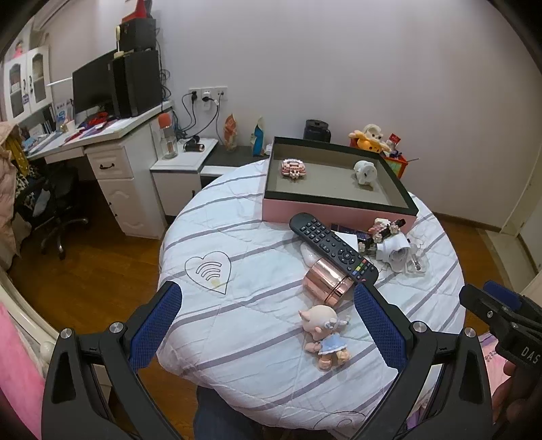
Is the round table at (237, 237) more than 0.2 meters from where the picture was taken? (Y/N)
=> Y.
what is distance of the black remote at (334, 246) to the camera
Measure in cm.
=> The black remote at (334, 246) sits about 27.5 centimeters away.
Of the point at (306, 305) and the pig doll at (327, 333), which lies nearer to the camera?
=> The pig doll at (327, 333), it seems.
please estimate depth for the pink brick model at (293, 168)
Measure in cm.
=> 42.5 centimeters, roughly.
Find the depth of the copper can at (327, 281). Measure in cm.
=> The copper can at (327, 281) sits about 23.0 centimeters away.
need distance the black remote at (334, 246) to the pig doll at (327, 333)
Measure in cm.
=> About 12.0 centimeters.
